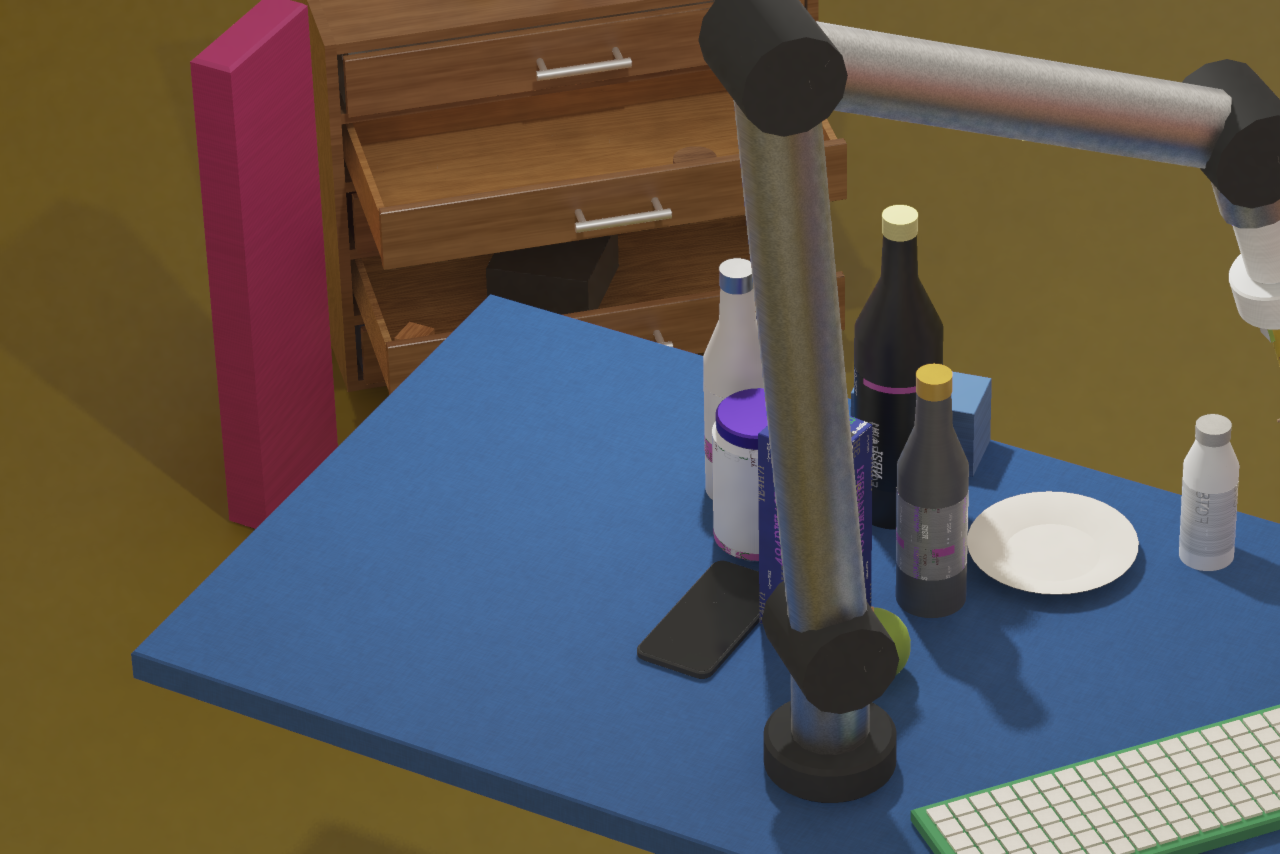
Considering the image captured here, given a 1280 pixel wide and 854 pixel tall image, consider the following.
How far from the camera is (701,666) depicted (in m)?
4.180

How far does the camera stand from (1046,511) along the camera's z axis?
4344mm

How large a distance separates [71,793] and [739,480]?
117.8 centimetres

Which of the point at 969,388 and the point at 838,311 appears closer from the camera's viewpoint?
the point at 838,311

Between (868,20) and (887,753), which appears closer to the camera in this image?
(887,753)

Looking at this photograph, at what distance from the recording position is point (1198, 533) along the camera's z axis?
4.266 m

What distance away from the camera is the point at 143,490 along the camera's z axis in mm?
5596

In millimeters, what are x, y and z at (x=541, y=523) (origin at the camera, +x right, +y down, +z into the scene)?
(-86, 84, 4362)

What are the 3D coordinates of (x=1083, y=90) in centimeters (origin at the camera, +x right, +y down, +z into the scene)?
(33.5, -25.4, 377.9)

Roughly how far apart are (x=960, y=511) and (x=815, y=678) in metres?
0.286

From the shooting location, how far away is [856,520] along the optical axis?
392.8cm

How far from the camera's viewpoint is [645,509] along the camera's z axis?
172.27 inches

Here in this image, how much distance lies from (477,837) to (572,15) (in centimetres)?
97.9

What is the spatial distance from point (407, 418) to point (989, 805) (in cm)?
75.4

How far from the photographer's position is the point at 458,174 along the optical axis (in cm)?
558.6

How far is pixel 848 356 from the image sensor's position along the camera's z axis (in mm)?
5781

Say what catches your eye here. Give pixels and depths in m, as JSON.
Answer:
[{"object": "bottle", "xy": [932, 504], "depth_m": 4.171}]

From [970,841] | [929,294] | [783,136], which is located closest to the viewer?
[783,136]
